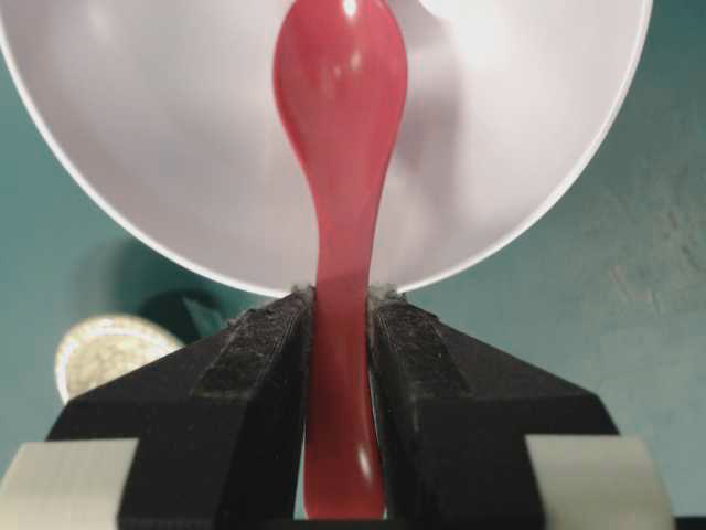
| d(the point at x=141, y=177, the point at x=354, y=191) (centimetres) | 7 |
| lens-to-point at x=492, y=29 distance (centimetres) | 20 |
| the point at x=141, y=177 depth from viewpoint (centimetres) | 19 |
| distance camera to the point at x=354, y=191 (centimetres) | 16 |
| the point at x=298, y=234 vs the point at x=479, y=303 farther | point at x=479, y=303 |
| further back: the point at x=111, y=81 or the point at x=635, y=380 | point at x=635, y=380 |
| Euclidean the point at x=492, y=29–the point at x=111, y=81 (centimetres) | 11 |
